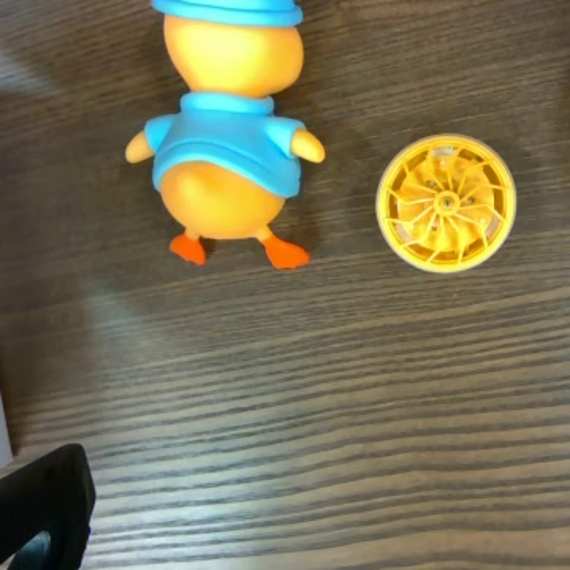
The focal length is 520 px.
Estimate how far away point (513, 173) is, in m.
0.211
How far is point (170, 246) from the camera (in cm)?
22.5
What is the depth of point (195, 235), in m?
0.220
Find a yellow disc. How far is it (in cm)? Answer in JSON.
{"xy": [447, 190], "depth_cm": 19.0}
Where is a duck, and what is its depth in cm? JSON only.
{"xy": [225, 149], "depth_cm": 18.1}
